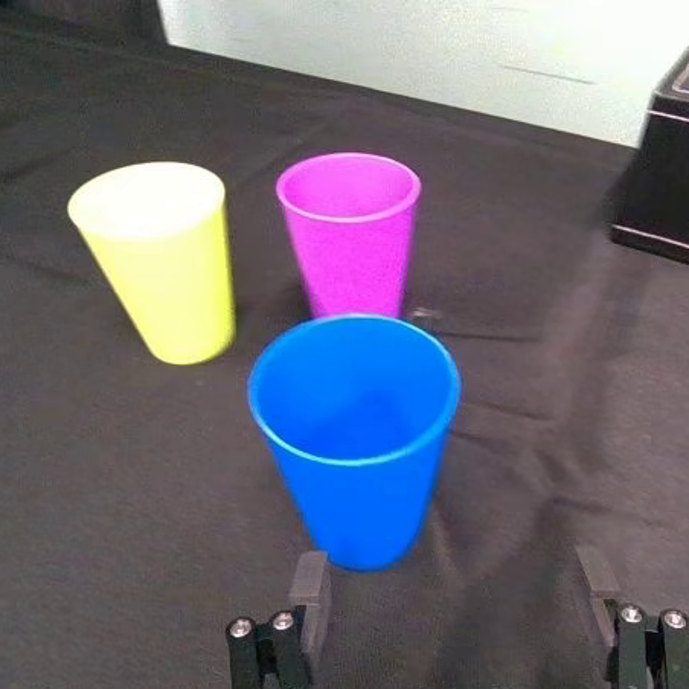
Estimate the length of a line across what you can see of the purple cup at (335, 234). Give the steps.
Physical size ≈ 5.5 cm
Endpoints: (290, 234), (412, 234)
Size in the image = 412 - 290 = 122 px
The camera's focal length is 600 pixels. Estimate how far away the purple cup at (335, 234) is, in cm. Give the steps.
Distance = focal length * physical size / size in the image = 600 * 5.5 / 122 = 27.0 cm
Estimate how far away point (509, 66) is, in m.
0.757
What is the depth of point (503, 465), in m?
0.267
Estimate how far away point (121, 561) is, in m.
0.230
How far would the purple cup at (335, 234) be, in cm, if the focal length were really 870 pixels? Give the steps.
Distance = focal length * physical size / size in the image = 870 * 5.5 / 122 = 39.2 cm
